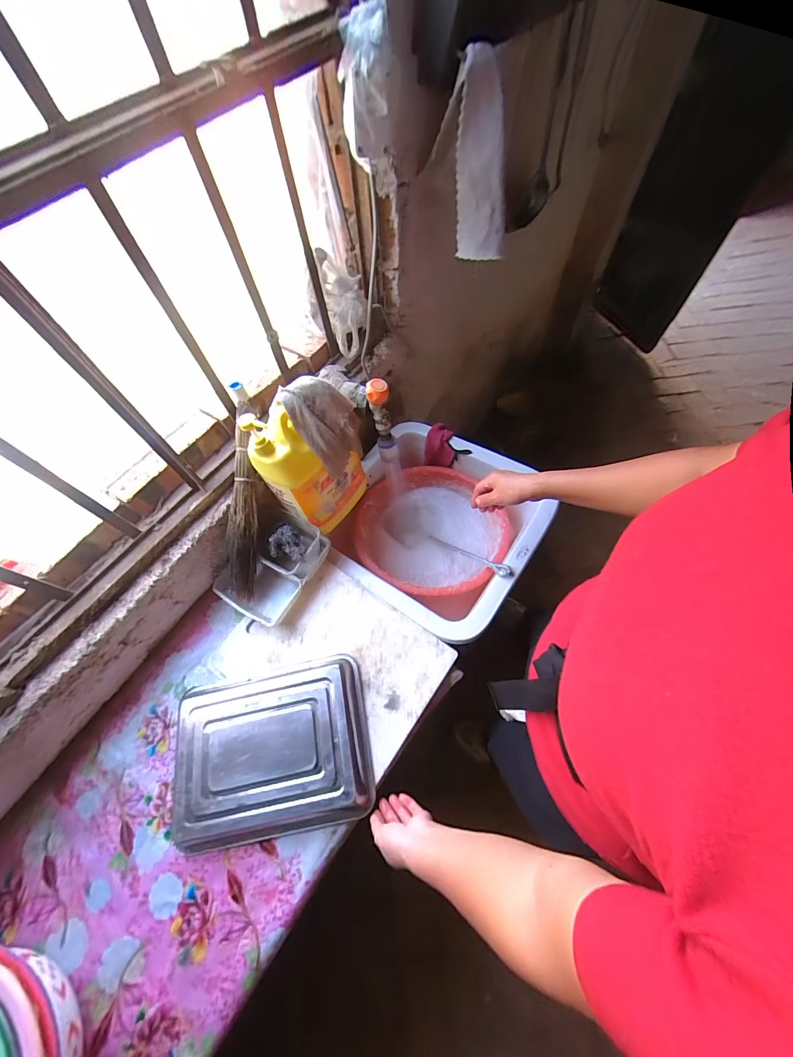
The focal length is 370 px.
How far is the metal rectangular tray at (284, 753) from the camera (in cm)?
63.6
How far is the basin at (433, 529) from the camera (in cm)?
90.8
